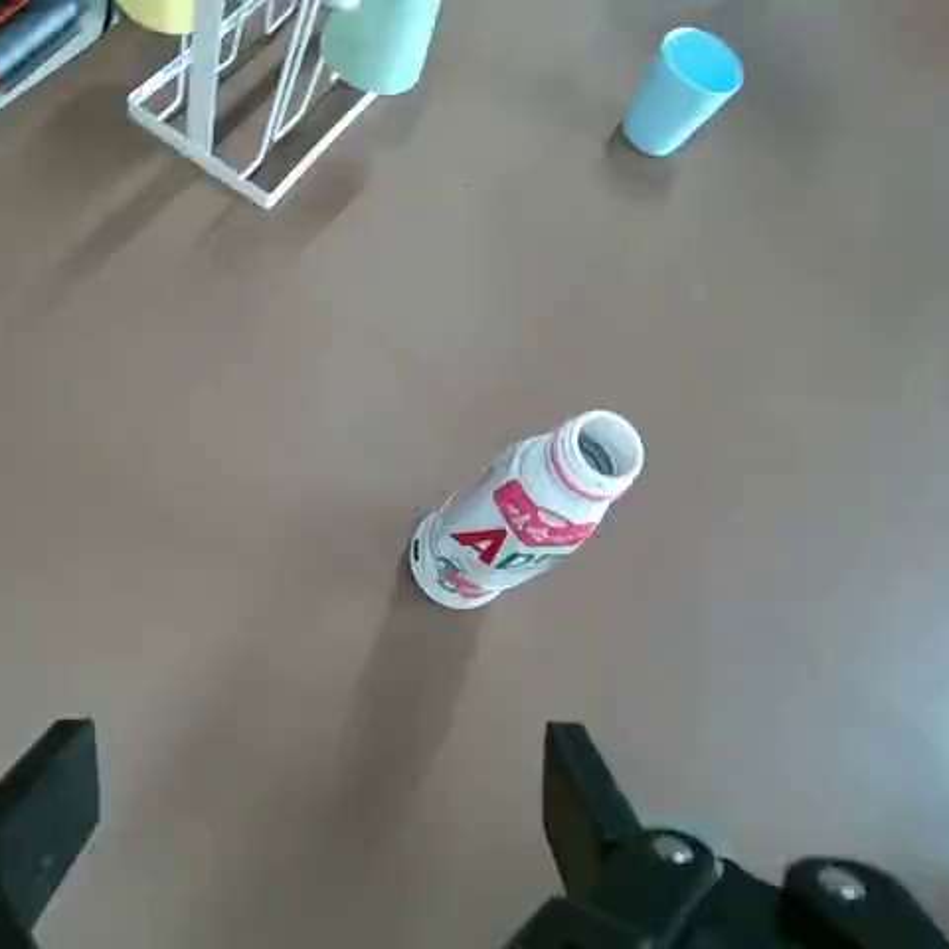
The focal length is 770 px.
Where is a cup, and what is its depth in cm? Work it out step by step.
Position in the image: (681, 87)
Endpoints: (651, 67), (705, 121)
Size in pixels = sqrt((705 - 651)^2 + (121 - 67)^2) = 76 px
Real size ≈ 6.7 cm
Depth = focal length * real size / size in pixels = 770 * 6.7 / 76 = 67.9 cm
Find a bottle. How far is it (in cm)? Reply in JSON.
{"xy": [524, 517], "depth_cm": 37.2}
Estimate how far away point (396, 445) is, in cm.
53.8
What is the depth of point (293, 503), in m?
0.50
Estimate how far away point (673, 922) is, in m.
0.08
